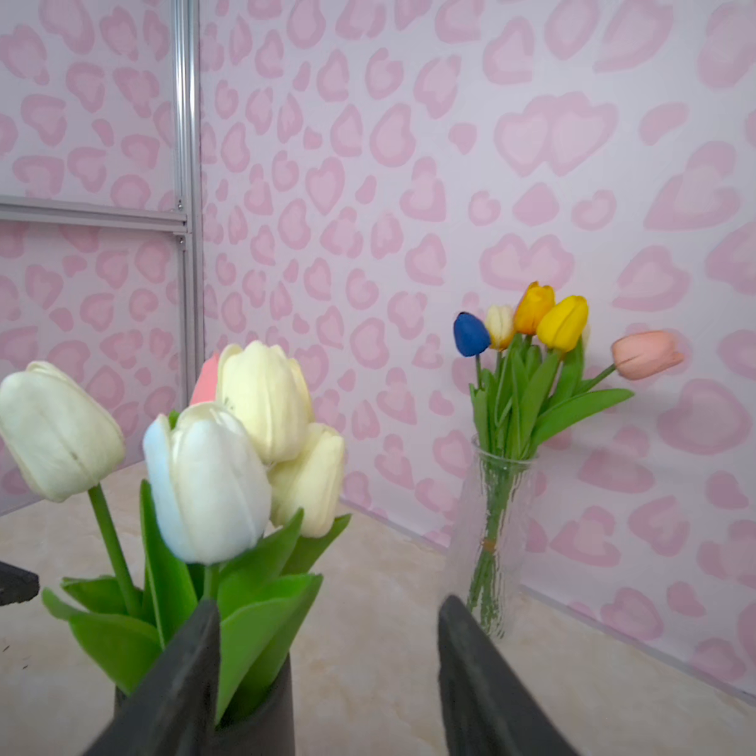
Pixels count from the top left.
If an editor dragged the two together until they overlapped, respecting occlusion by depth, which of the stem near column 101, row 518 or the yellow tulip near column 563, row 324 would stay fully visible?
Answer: the stem
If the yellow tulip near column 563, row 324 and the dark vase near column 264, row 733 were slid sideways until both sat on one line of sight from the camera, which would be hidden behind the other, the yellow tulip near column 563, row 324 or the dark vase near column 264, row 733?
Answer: the yellow tulip
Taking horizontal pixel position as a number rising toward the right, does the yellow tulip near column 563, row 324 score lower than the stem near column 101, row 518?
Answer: no
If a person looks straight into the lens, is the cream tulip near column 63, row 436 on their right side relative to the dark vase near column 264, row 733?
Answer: yes
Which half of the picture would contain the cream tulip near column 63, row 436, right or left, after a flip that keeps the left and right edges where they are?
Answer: left
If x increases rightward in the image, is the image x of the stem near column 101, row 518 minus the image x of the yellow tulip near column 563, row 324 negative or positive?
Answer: negative
